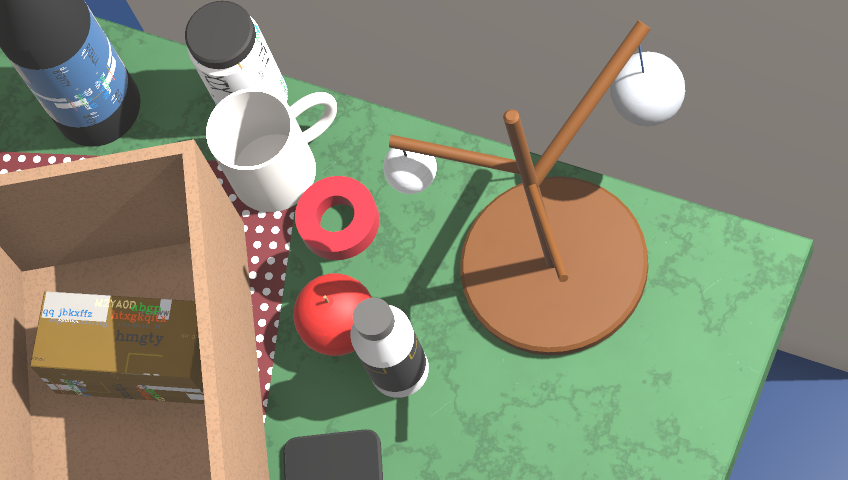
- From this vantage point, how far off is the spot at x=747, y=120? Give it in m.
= 2.11
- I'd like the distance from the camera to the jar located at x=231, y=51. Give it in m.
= 1.87
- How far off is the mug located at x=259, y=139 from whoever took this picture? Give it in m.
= 1.98
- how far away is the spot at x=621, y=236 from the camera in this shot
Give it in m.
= 1.88
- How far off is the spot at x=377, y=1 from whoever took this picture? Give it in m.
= 2.19
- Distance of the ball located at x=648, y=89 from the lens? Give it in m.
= 1.76
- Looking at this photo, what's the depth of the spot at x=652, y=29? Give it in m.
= 2.01
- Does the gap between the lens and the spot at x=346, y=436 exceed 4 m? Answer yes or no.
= no
